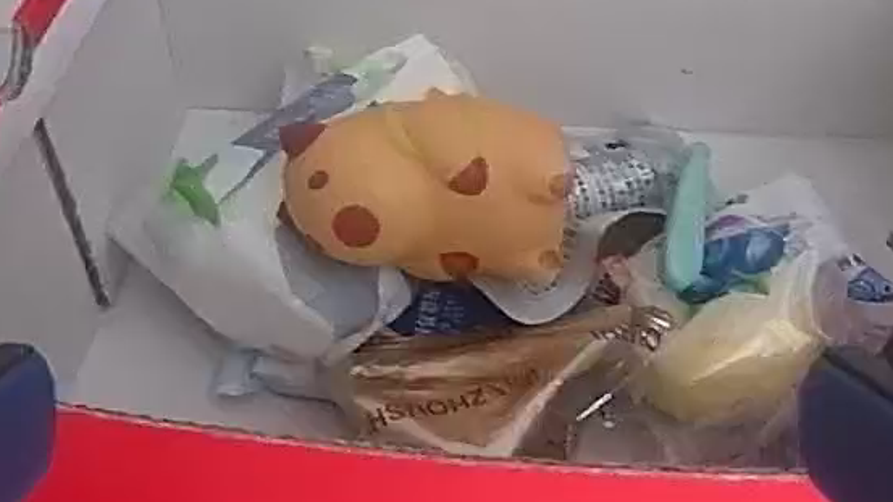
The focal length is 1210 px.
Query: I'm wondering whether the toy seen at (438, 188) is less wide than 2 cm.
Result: No
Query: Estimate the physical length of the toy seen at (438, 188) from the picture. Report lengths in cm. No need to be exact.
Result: Approx. 7 cm
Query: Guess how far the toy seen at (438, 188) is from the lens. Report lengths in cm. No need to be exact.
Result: Approx. 30 cm
